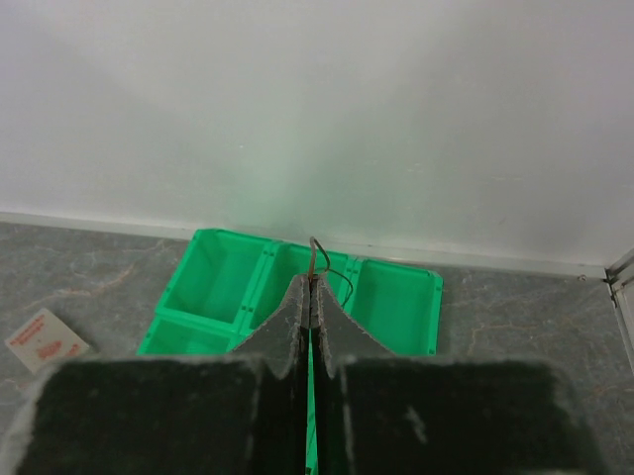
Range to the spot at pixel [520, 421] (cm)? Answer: 3.1cm
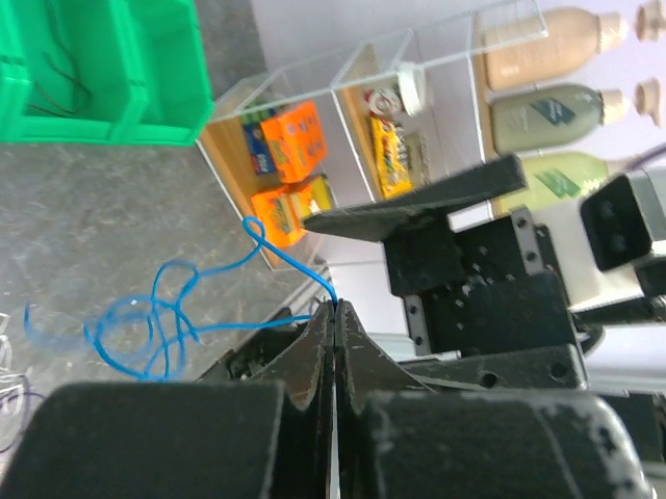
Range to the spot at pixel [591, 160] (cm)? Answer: 55.4cm
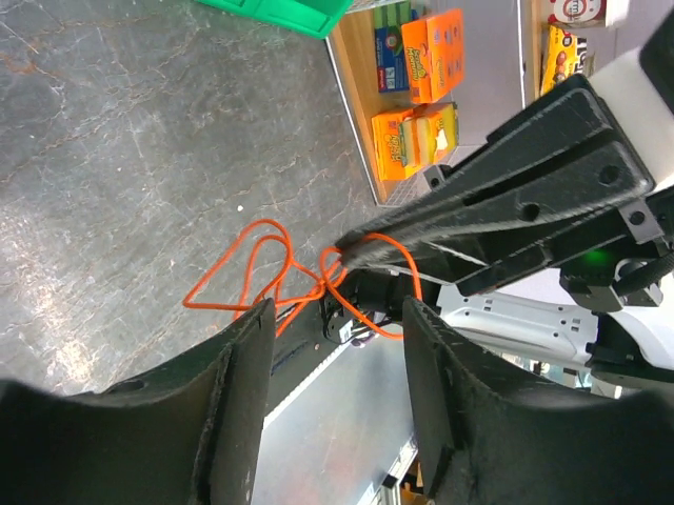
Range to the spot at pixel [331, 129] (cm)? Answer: 57.3cm
